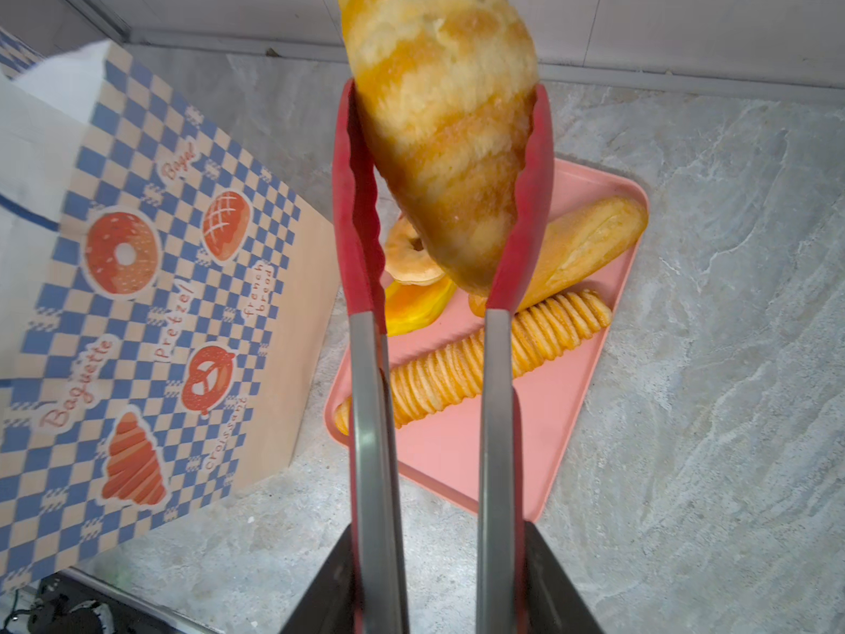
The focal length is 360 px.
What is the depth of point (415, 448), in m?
0.419
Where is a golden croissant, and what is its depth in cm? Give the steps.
Location: (445, 127)
Edge pixels: (370, 151), (531, 116)
Size in pixels = √((531 − 370)² + (151 − 116)²) = 165 px
Actual size ≈ 5.0 cm
Distance = focal length × actual size / size in pixels = 360 × 5.0 / 165 = 10.9 cm
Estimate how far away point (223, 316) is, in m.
0.294
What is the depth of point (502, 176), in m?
0.108
